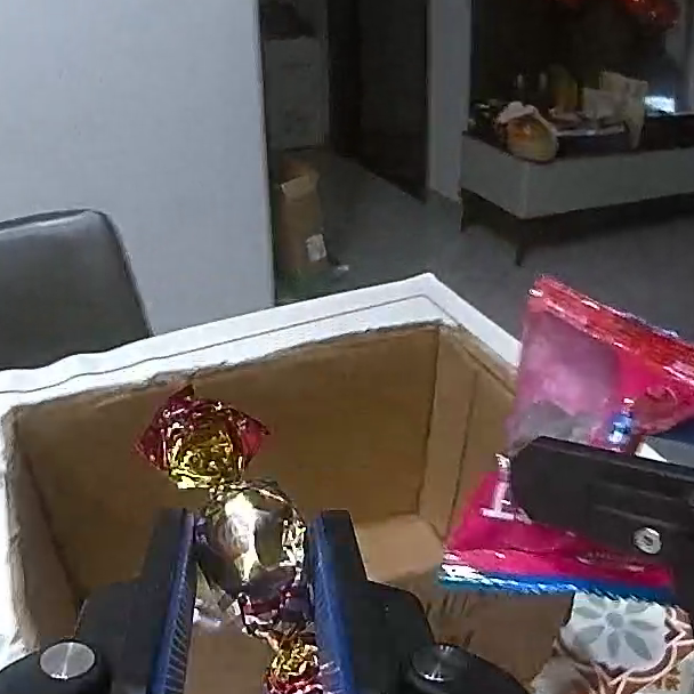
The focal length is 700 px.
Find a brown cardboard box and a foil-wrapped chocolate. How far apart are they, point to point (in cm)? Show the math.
Brown cardboard box: at (301, 249), depth ≈ 158.8 cm
Foil-wrapped chocolate: at (250, 532), depth ≈ 11.4 cm
Difference in the image plane ≈ 28.9 cm
Depth difference = 158.8 − 11.4 = 147.4 cm
Straight-line distance = √(difference in the image plane² + depth difference²) = √(28.9² + 147.4²) = 150.2 cm
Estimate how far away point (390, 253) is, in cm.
246.4
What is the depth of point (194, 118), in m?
1.337
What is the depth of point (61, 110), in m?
1.233
